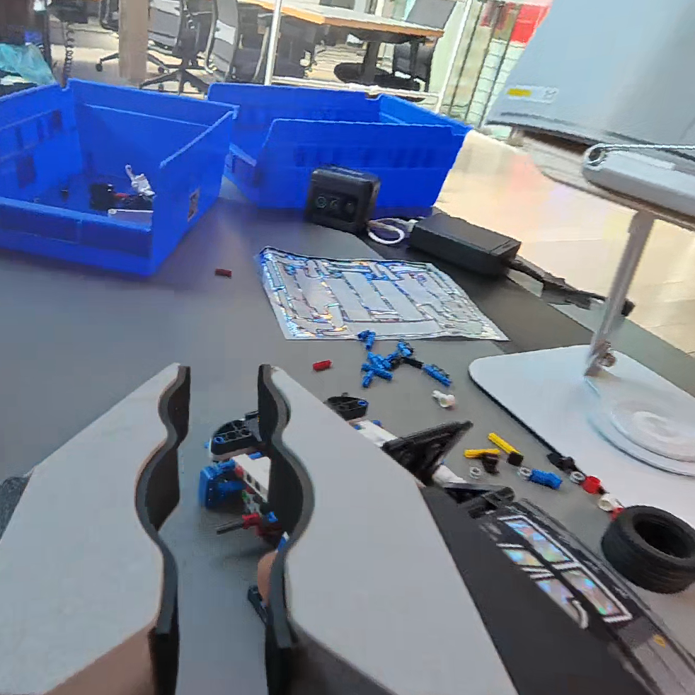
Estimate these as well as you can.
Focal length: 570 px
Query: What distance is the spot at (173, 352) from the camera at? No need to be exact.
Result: Roughly 41 cm
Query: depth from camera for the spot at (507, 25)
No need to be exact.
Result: Roughly 529 cm
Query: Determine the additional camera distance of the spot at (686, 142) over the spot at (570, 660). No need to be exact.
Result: Roughly 30 cm
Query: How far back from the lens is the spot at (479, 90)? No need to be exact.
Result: Roughly 545 cm
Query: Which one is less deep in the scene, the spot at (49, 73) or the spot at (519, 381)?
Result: The spot at (519, 381)
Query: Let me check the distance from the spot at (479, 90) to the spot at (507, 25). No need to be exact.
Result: Roughly 46 cm
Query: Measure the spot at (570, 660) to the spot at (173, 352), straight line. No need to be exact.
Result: Roughly 38 cm
